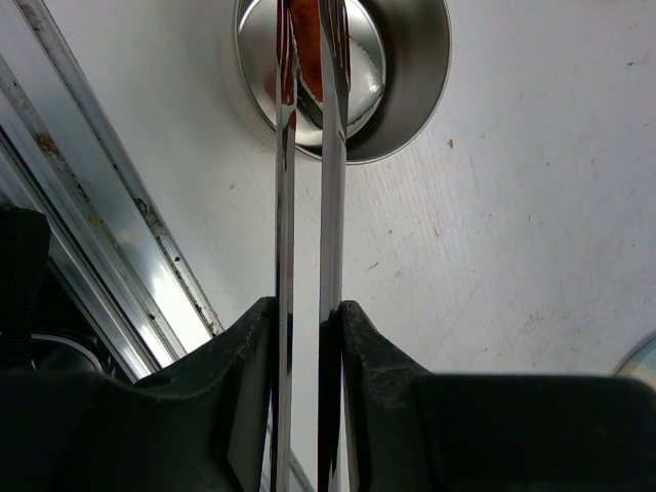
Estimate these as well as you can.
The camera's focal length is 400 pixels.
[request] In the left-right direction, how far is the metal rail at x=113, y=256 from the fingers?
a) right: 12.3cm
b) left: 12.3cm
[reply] b) left: 12.3cm
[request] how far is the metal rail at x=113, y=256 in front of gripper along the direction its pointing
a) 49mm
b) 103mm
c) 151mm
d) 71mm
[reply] d) 71mm
